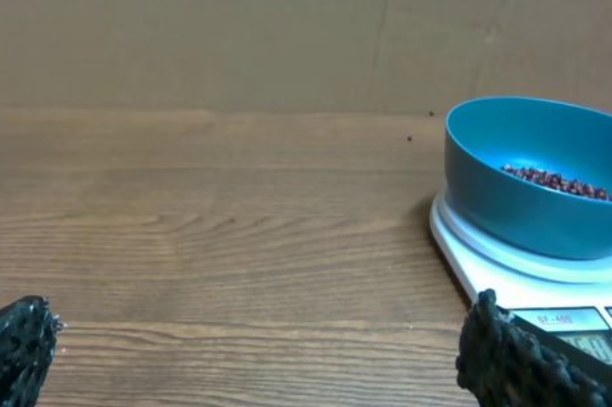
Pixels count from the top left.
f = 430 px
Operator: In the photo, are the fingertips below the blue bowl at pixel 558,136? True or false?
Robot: True
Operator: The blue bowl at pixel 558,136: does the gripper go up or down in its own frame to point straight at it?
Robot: down
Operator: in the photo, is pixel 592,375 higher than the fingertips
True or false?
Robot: False
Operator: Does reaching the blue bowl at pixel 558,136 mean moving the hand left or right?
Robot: right
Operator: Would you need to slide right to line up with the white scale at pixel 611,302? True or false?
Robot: True
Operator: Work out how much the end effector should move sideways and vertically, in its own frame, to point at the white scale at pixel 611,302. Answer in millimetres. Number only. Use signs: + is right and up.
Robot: (238, -139)
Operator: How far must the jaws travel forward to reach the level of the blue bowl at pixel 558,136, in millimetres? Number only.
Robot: 292
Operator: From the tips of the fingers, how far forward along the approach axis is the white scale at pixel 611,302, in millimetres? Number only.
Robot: 153
